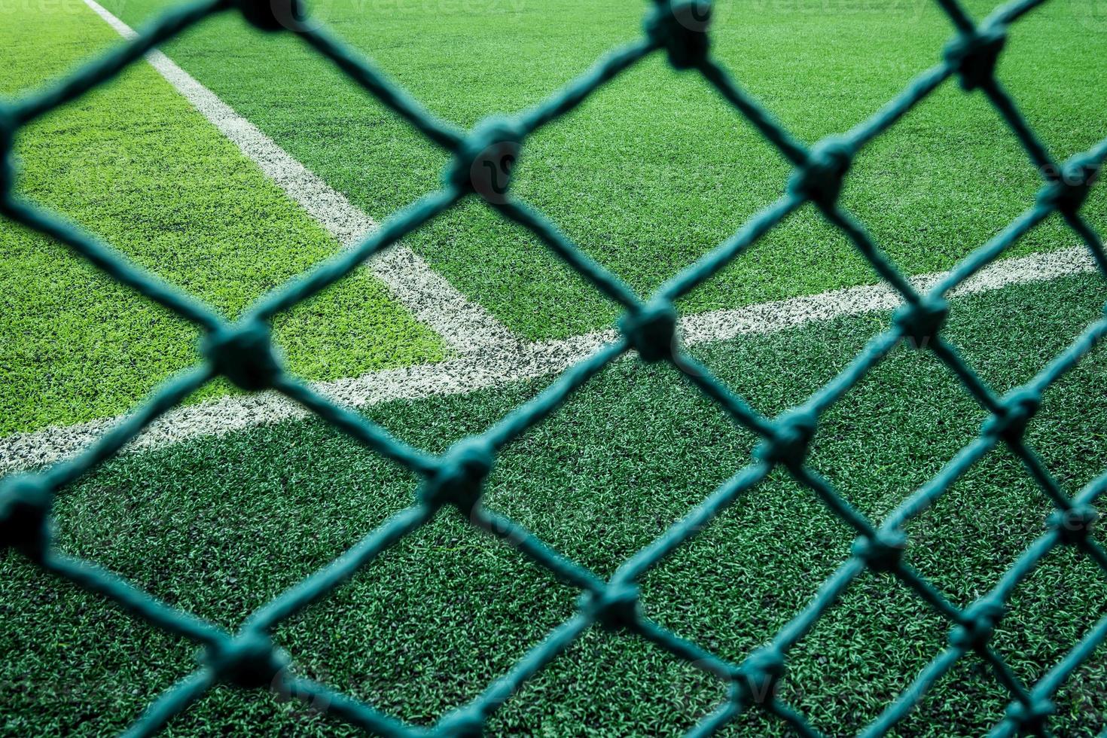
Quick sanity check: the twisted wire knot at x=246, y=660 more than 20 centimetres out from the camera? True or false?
False.
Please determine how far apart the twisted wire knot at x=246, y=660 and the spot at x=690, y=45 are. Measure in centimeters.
Just about 10.5 centimetres.
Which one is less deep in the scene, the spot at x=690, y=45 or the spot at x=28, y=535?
Closer: the spot at x=28, y=535
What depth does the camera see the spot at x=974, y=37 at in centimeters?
The spot at x=974, y=37 sits about 19.0 centimetres away.
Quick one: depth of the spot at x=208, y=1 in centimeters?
That's 14.4 centimetres.
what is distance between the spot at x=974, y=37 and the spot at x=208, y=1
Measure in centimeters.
I get 11.8 centimetres.
